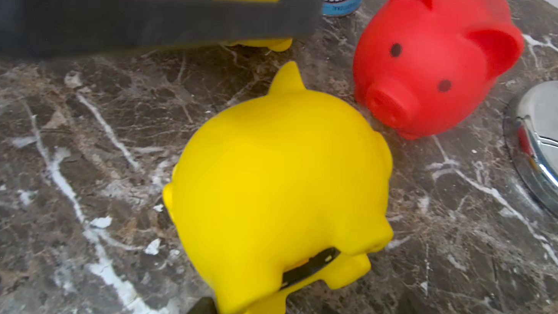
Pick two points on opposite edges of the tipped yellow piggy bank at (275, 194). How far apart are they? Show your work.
True size ≈ 10.3 cm
Edges: (182, 243), (384, 139)
Size in the image = √((384 − 182)² + (243 − 139)²) = 227 px
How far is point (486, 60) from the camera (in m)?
0.15
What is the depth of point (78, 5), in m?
0.04
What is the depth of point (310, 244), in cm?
10.6
